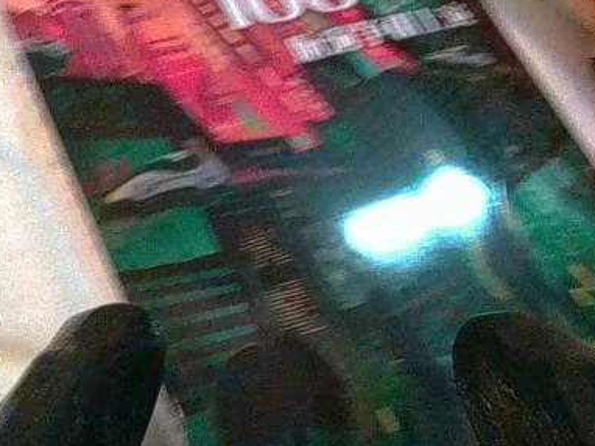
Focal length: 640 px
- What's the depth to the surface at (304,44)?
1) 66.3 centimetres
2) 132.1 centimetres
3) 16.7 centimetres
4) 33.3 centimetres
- 3) 16.7 centimetres
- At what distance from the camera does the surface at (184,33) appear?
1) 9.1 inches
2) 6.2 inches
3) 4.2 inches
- 2) 6.2 inches
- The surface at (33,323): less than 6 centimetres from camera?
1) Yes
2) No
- 2) No
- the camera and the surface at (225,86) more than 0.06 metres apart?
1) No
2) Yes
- 2) Yes
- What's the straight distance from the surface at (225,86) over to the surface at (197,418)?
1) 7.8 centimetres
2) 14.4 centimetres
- 1) 7.8 centimetres
